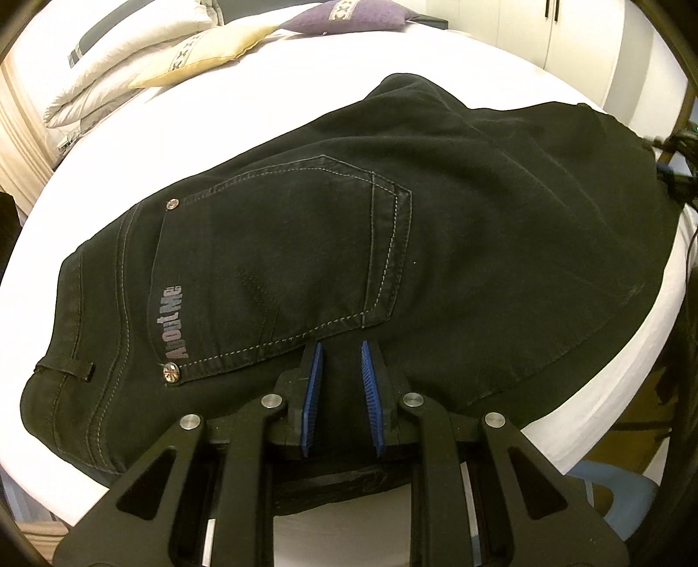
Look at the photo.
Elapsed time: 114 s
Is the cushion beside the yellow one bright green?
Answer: No, it's purple.
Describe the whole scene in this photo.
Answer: A folded pair of dark pants lies on a white surface that looks like a bed, with a gripper reaching in from the bottom of the view. Cushions and folded bedding are at the far side. Pale cabinet doors and a beige curtain are in the background.
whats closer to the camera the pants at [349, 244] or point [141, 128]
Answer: the pants at [349, 244]
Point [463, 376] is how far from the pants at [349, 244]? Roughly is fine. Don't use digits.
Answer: three inches
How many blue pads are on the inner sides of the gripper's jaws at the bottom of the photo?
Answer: There are two blue pads.
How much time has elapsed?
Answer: 114 seconds
